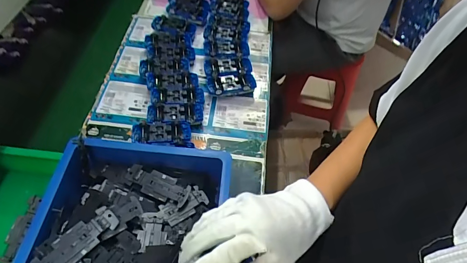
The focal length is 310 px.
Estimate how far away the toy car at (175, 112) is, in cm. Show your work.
Endpoints: (147, 114), (203, 114)
Physical size ~ 13.6 cm
Size in the image = 203 - 147 = 56 px
Distance = focal length * physical size / size in the image = 310 * 13.6 / 56 = 75.3 cm
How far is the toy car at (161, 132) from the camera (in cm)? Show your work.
Endpoints: (131, 132), (191, 132)
Physical size ~ 13.6 cm
Size in the image = 191 - 131 = 60 px
Distance = focal length * physical size / size in the image = 310 * 13.6 / 60 = 70.3 cm
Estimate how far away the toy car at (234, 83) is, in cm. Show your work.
Endpoints: (206, 85), (256, 84)
Physical size ~ 13.3 cm
Size in the image = sqrt((256 - 206)**2 + (85 - 84)**2) = 50 px
Distance = focal length * physical size / size in the image = 310 * 13.3 / 50 = 82.5 cm
